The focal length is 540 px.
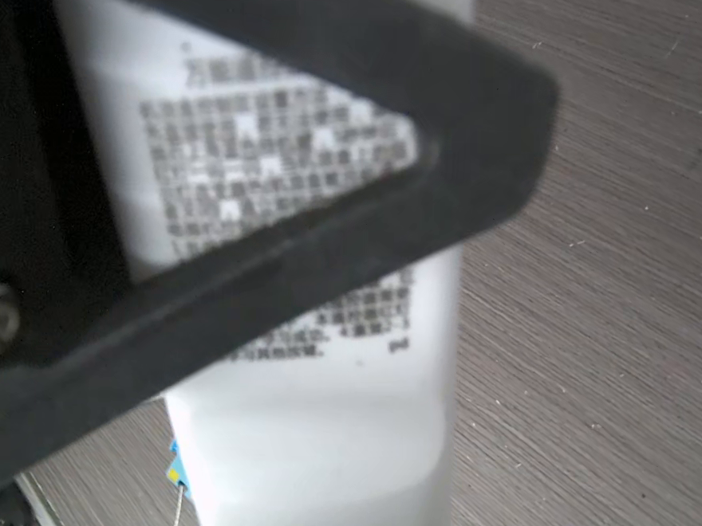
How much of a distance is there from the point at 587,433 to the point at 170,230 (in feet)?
0.98

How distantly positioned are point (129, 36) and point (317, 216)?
27 mm

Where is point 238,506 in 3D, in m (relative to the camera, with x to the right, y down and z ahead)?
(-0.020, 0.040, 0.088)

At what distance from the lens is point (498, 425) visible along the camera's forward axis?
32.1cm

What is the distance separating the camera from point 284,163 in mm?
66

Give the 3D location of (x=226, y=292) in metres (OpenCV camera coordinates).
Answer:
(-0.015, 0.003, 0.061)

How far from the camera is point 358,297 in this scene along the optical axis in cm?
7.4

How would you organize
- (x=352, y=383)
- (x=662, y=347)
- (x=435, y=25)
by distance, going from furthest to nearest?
(x=662, y=347) > (x=352, y=383) > (x=435, y=25)

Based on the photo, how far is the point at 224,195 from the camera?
2.64 inches

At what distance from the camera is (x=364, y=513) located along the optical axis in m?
0.09

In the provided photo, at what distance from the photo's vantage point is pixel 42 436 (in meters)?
0.06

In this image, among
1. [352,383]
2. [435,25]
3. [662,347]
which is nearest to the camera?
[435,25]

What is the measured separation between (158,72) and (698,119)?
1.197ft

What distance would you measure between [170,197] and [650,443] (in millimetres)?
309

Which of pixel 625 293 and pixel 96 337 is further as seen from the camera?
pixel 625 293

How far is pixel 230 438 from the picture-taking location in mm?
82

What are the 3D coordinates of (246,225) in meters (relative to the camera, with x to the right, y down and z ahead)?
(-0.014, -0.004, 0.068)

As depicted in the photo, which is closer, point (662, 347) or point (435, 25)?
point (435, 25)

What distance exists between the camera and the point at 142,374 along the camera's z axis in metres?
0.06

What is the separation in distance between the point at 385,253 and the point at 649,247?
1.026 ft

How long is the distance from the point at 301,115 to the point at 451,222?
21 mm

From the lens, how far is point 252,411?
0.08 metres
